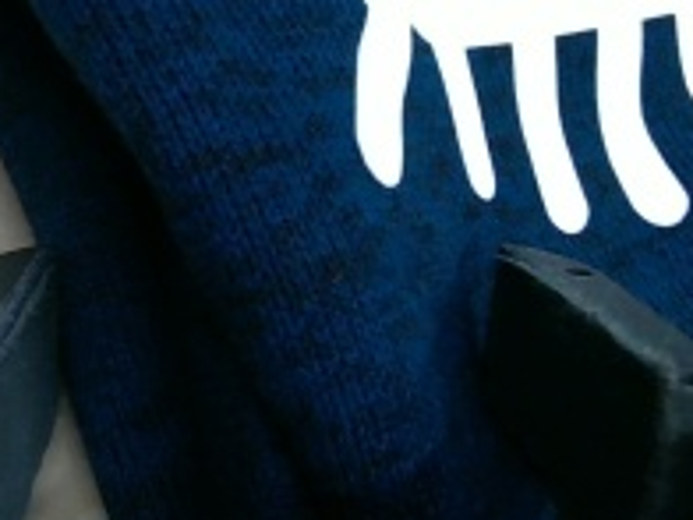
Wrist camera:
Let me know the depth of point (638, 65). Measure in mm. Roughly is fine.
140
Let me know the depth of point (252, 33). Measure in mm. Roughly is fine.
82
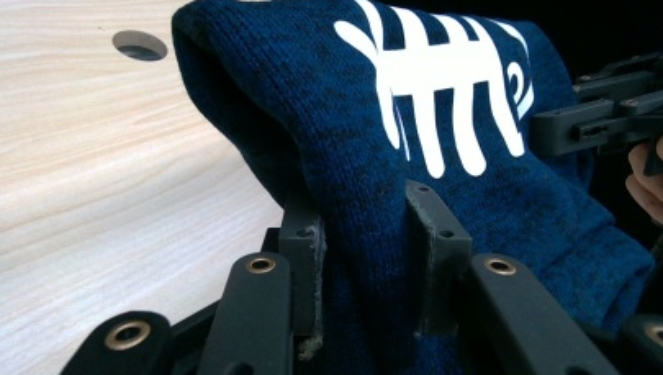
Let me know the depth of point (243, 251). Measure in mm. Roughly is fine.
267
Let me know the depth of point (284, 234). Measure in mm. Roughly is fine.
76
